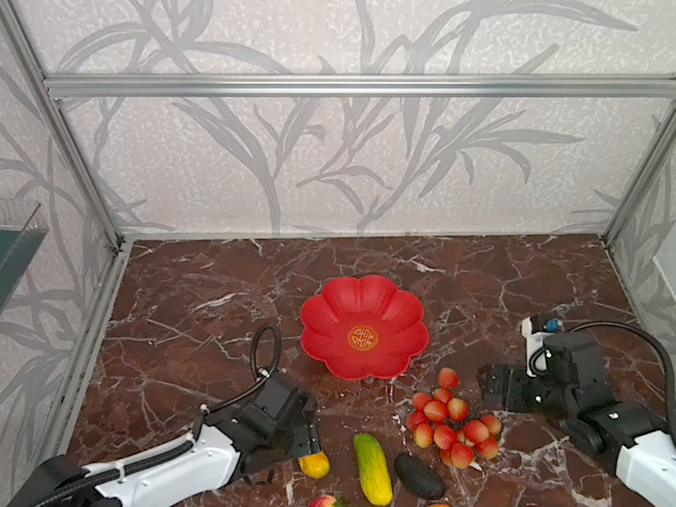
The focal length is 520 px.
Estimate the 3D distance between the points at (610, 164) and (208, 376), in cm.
95.7
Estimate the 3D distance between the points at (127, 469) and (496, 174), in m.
0.959
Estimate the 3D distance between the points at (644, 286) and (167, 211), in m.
1.102
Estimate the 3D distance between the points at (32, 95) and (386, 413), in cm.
86.7
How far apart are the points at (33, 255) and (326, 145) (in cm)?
58.6
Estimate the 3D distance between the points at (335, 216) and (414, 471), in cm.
62.2
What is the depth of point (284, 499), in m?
0.858
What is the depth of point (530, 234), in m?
1.271
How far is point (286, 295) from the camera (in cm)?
113.1
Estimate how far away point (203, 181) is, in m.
1.160
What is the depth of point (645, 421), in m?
0.586
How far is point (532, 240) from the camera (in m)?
1.244
